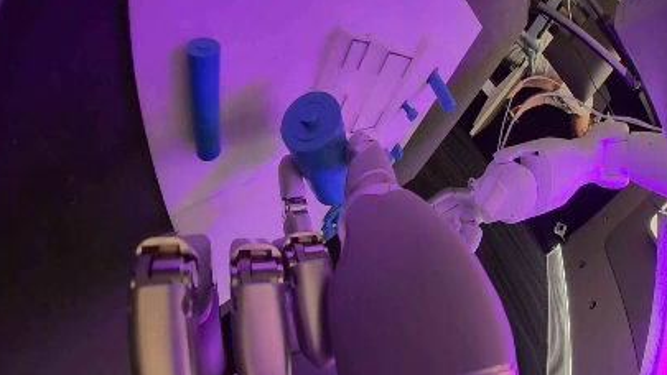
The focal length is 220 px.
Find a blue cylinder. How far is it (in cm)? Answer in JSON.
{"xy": [203, 53], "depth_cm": 6.6}
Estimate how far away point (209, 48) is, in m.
0.068
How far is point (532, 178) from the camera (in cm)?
29.2
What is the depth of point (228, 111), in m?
0.105
